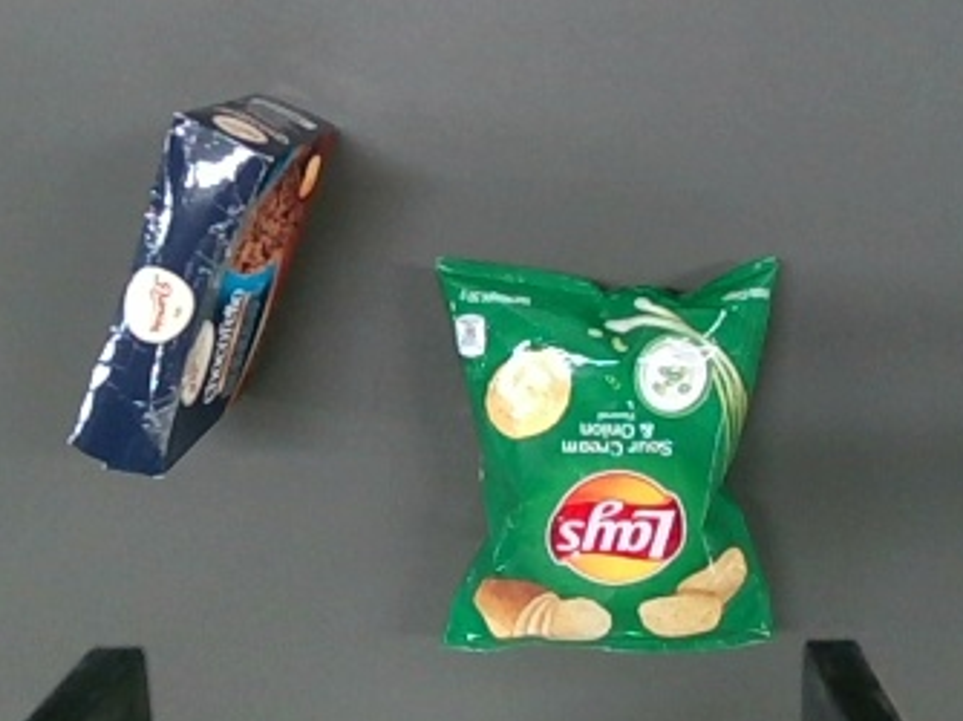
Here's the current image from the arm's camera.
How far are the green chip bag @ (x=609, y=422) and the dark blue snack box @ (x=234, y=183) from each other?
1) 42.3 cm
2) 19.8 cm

2

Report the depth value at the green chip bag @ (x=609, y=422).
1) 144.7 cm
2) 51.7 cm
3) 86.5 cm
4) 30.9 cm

2

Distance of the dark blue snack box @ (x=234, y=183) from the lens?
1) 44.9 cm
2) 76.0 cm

1

